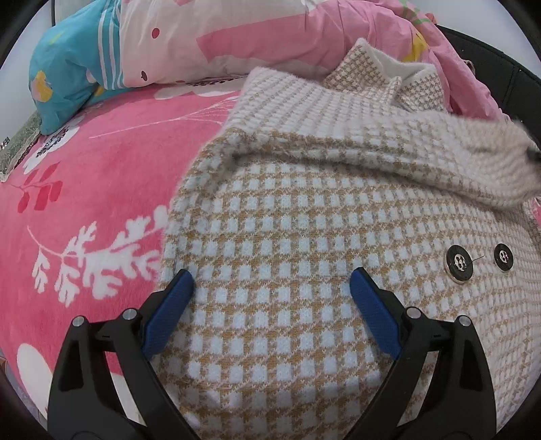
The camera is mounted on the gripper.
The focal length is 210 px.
Of the point at (239, 233) and the point at (114, 108), the more remote from the camera is the point at (114, 108).
Of the point at (300, 361) and the point at (264, 140), the more remote from the camera is the point at (264, 140).
Of the point at (199, 179) and the point at (120, 173), the more remote from the camera is the point at (120, 173).
